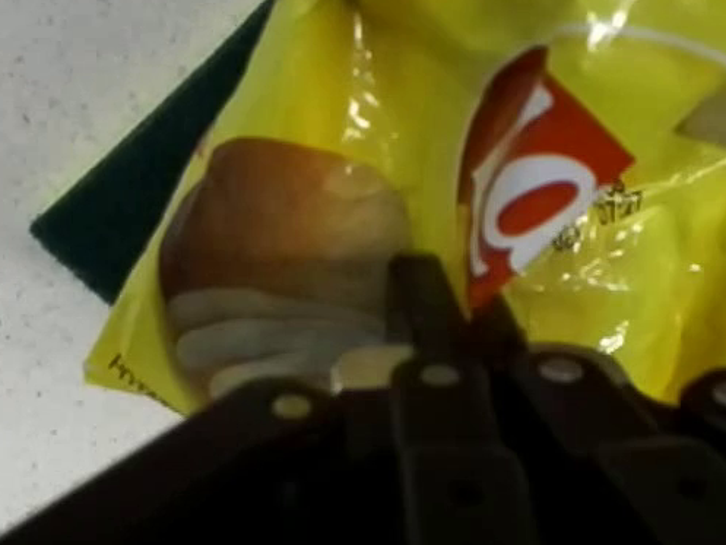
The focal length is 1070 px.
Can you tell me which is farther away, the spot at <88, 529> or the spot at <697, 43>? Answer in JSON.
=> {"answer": "spot at <697, 43>"}
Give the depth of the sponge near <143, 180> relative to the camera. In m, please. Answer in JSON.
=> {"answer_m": 0.282}
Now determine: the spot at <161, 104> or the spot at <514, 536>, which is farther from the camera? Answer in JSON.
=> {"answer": "spot at <161, 104>"}
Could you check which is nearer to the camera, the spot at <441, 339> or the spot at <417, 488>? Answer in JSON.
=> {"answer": "spot at <417, 488>"}
